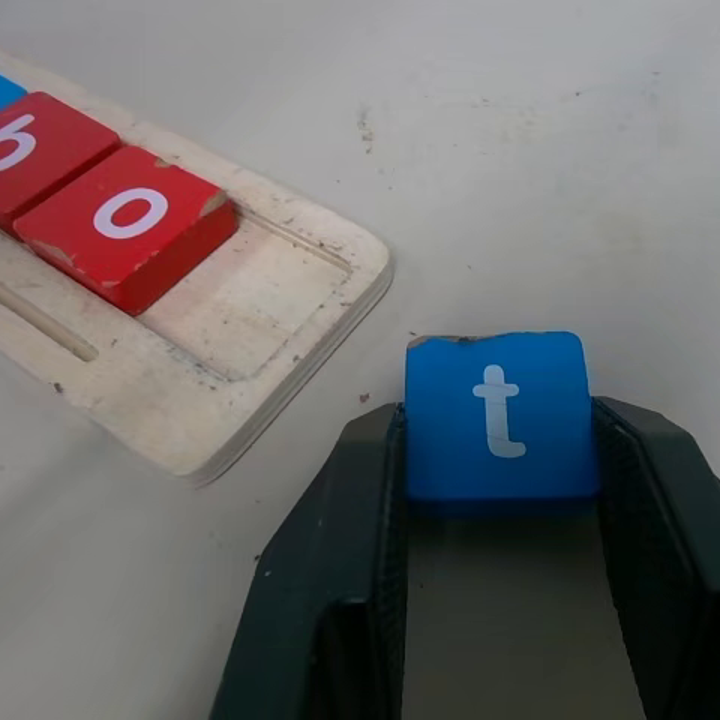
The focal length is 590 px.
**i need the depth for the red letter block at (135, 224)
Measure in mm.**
117

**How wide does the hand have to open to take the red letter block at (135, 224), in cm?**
3.1

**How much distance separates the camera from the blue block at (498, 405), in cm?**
9.3

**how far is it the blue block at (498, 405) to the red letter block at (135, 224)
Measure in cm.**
8.1

